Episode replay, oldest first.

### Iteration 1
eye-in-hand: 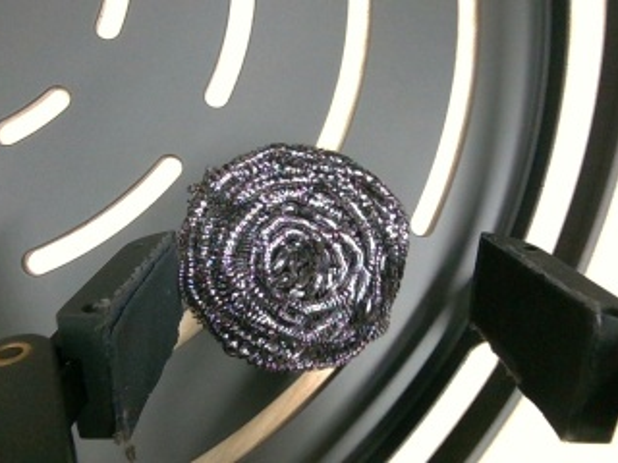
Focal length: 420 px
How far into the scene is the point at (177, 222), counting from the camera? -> ~5 in
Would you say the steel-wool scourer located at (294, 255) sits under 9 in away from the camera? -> yes
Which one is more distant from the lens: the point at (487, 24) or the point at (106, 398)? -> the point at (487, 24)

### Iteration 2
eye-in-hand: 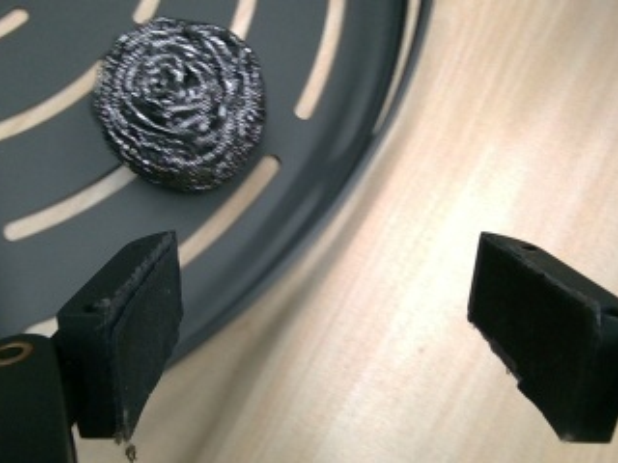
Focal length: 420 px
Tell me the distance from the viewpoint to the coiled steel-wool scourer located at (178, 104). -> ~5 in
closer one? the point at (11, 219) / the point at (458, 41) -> the point at (11, 219)
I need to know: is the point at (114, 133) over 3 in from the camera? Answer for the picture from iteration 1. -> yes
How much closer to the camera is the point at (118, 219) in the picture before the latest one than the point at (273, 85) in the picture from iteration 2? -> 2 in
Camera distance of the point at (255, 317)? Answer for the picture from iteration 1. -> ~4 in
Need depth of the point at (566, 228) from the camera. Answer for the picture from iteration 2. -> ~8 in
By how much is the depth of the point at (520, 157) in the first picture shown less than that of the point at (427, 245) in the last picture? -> 1 in
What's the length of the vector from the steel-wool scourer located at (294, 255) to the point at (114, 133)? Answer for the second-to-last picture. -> ~3 in
